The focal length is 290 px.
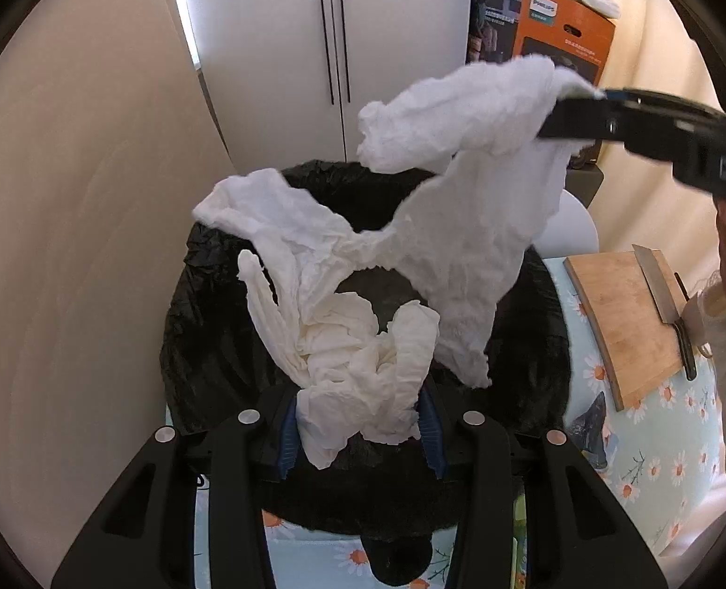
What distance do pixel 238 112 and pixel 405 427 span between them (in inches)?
47.01

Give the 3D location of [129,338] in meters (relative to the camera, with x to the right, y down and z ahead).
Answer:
(-0.296, 0.057, 0.275)

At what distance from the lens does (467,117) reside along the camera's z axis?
62 mm

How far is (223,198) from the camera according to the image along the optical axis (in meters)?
0.087

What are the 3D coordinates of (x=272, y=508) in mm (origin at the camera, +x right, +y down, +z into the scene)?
(-40, 96, 97)

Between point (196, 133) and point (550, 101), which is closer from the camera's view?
point (550, 101)

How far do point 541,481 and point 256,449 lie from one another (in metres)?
0.075

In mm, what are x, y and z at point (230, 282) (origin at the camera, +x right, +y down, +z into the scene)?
(-92, -8, 186)

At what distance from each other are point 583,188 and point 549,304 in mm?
988

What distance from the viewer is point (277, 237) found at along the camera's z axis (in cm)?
9.2

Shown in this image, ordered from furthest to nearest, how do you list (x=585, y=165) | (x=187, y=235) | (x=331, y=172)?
(x=585, y=165)
(x=187, y=235)
(x=331, y=172)

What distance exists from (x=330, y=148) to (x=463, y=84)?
120.5cm

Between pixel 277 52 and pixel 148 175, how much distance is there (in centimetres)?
76.1

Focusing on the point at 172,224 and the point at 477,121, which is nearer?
the point at 477,121

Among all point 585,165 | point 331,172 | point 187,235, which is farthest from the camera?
point 585,165

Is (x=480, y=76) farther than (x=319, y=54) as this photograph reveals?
No

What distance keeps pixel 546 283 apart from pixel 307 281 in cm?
14.5

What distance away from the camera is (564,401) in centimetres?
10.8

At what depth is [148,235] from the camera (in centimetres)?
33.5

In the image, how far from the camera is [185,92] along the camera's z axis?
1.332 feet

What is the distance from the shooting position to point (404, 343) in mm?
86

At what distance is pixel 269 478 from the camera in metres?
0.061

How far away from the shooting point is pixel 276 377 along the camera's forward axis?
23.9 centimetres
